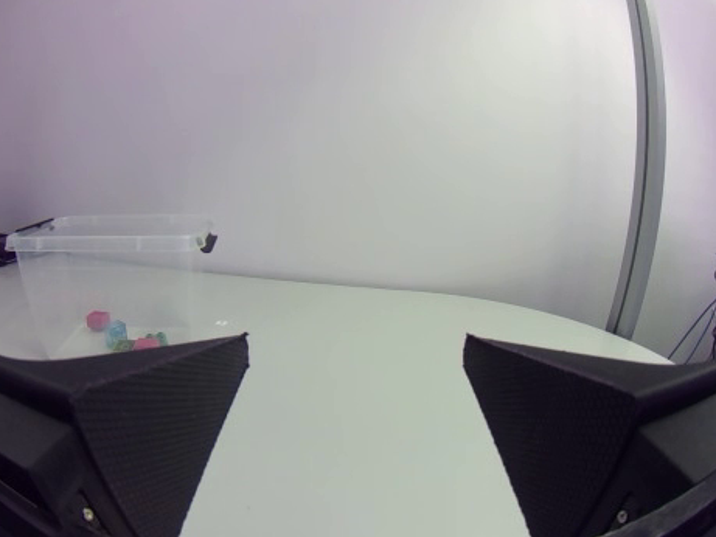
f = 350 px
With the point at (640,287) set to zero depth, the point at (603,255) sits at 9.3 inches.
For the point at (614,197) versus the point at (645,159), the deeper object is the point at (614,197).
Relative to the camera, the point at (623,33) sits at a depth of 23.9 inches.
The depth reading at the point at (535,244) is 30.9 inches.
